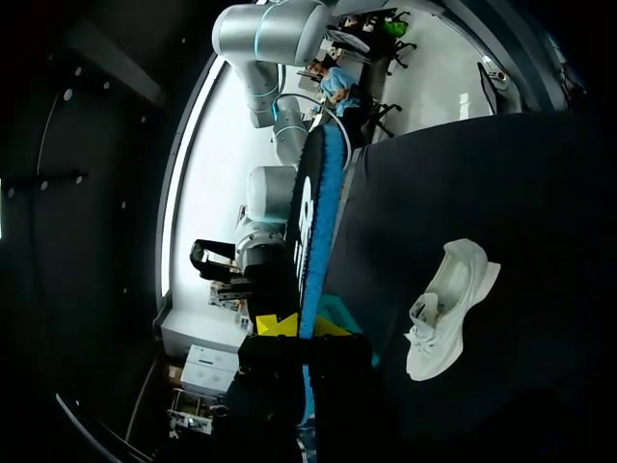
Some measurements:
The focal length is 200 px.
The surface at (x=413, y=274) or the surface at (x=136, y=184): which one is nearer the camera? Answer in JSON.
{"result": "surface at (x=413, y=274)"}

I wonder if the surface at (x=428, y=266) is further away from the camera than the surface at (x=472, y=231). Answer in JSON.
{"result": true}

how far apart the surface at (x=408, y=110) and the surface at (x=136, y=184)
(in m) Answer in JSON.
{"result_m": 3.70}

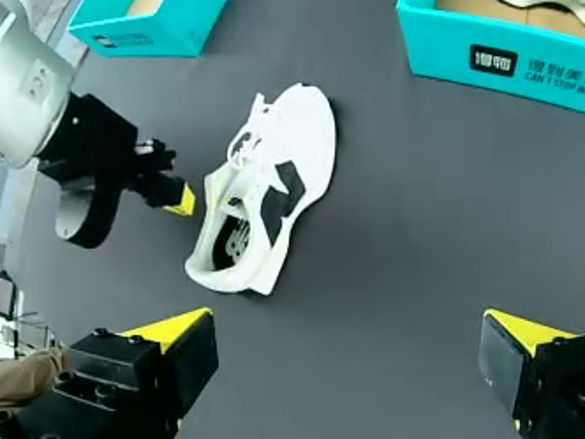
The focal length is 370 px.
The surface at (x=217, y=43) or the shoe located at (x=270, y=180): which one is nearer the camera? Answer in JSON.
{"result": "shoe located at (x=270, y=180)"}

I wonder if the surface at (x=251, y=295) is further away from the camera than the surface at (x=414, y=207). Answer in JSON.
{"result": true}

how far apart the shoe located at (x=270, y=180) and the surface at (x=182, y=36)
(in m) Answer in JSON.
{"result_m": 0.35}

